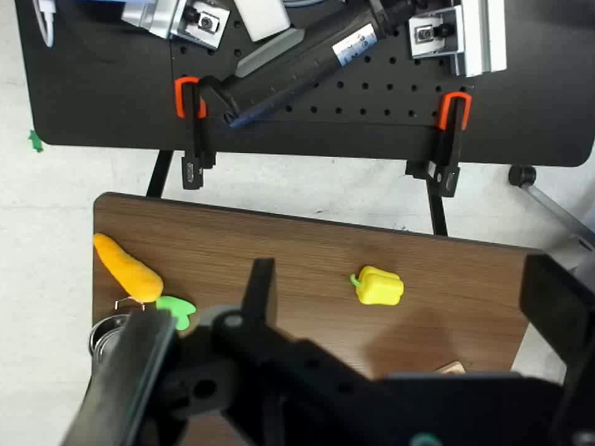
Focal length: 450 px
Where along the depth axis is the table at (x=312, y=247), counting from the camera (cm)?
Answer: 61.2 cm
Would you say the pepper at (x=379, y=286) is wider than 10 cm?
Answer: Nope
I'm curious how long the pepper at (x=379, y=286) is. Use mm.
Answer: 68 mm
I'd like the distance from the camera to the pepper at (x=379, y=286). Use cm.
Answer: 59.4 cm
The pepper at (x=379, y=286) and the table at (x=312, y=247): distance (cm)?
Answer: 10.3 cm
